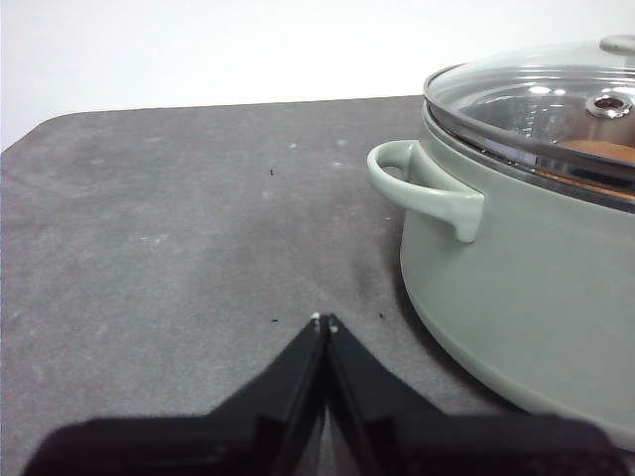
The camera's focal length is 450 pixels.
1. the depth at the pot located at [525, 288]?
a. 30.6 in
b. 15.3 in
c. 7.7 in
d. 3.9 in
c
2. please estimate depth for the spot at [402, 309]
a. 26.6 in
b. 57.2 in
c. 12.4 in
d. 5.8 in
c
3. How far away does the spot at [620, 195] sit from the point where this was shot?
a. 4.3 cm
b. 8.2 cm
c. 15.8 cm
c
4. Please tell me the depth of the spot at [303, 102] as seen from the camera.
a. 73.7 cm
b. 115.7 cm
a
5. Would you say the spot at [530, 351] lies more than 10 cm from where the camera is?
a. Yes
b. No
a
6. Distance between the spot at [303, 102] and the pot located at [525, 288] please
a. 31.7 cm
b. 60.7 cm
b
